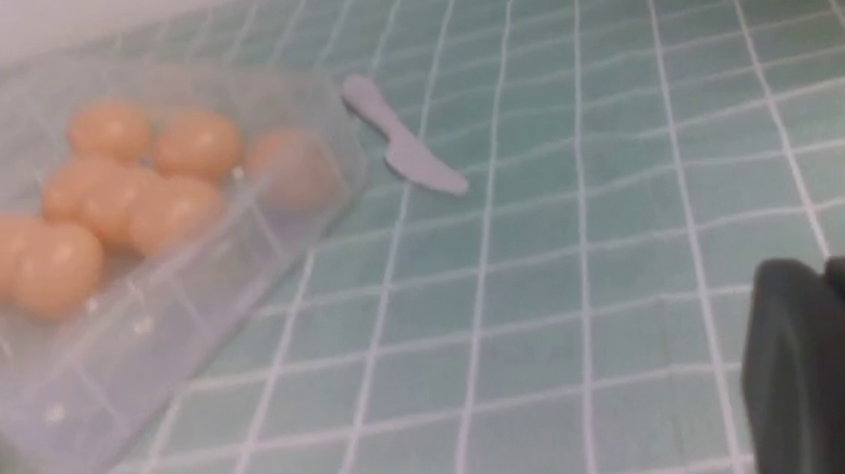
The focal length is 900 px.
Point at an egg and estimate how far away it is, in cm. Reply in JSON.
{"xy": [201, 142], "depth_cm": 52.2}
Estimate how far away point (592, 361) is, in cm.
34.1
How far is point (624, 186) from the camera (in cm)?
41.8
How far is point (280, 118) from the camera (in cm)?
52.4
